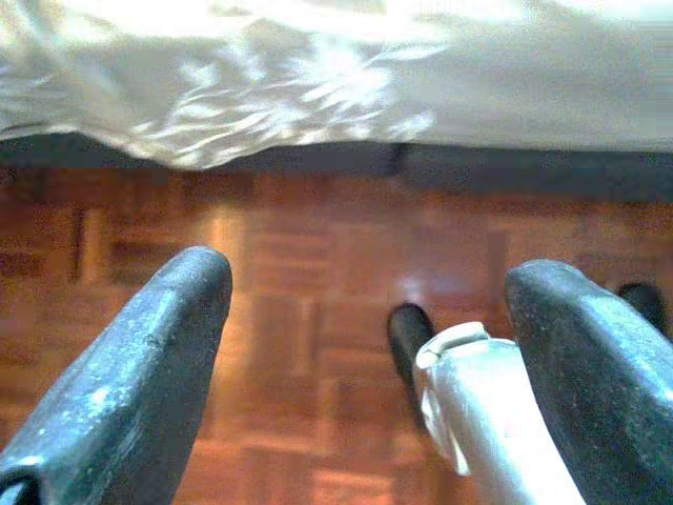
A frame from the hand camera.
Prompt: Need the camera-distance difference: the wooden parquet floor at (x=293, y=274) minus the surface at (x=188, y=402). I need it in cm.
Response: 64.6 centimetres.

Prompt: How far is the wooden parquet floor at (x=293, y=274) away from the surface at (x=556, y=418) in cm?
Response: 65.0 centimetres.

Prompt: camera distance: the surface at (x=327, y=330) less than the surface at (x=556, y=418)? Yes or no?
Response: No.

Prompt: From where this photo was taken, how far away is the surface at (x=430, y=119) in cm?
Response: 33.5 centimetres.

Prompt: please estimate depth for the surface at (x=187, y=376)
I need it in cm.
Response: 7.3 centimetres.

Prompt: The surface at (x=334, y=256) and the surface at (x=495, y=101): which is further from the camera?
Response: The surface at (x=334, y=256).

Prompt: how far is the surface at (x=495, y=101) from the surface at (x=430, y=119) in real life
I need it in cm.
Response: 5.2 centimetres.

